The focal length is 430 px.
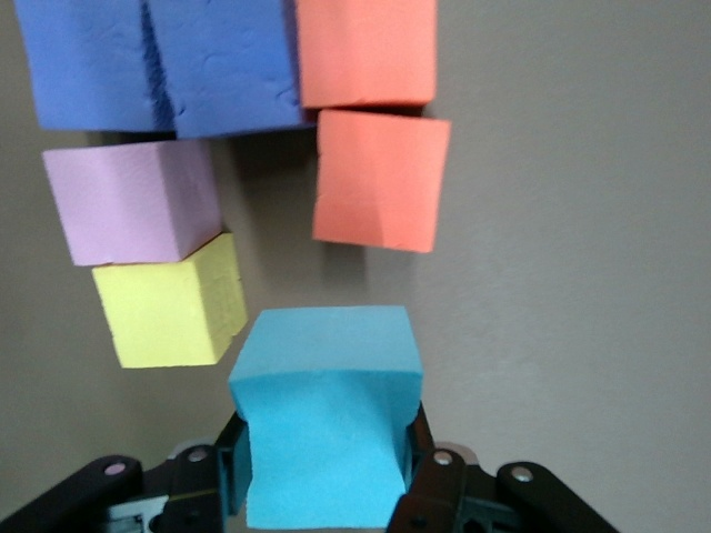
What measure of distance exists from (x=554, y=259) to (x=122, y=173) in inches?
9.64

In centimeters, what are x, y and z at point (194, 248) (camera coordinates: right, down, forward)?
(-9.0, -1.3, 23.4)

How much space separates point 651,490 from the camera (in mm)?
314

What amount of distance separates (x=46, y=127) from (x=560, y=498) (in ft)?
0.84

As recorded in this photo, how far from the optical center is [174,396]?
12.60 inches

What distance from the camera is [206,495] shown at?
0.09m

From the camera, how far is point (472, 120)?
243 millimetres

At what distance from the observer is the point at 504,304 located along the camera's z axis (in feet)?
0.91

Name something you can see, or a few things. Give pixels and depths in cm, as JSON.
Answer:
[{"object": "blue block", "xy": [327, 411], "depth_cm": 13.2}, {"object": "yellow cube", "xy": [170, 302], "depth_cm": 23.1}]

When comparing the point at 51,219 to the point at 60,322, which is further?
the point at 60,322

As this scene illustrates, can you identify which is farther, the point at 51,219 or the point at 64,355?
the point at 64,355

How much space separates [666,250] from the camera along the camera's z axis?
0.26 meters

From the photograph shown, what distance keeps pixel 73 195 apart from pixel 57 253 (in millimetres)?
105

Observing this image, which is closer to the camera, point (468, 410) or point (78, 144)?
point (78, 144)

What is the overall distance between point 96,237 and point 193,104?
8.5 cm

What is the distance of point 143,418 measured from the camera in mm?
328

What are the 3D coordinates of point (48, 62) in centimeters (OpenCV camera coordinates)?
(-14.3, -9.6, 19.6)

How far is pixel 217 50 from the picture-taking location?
7.44 inches
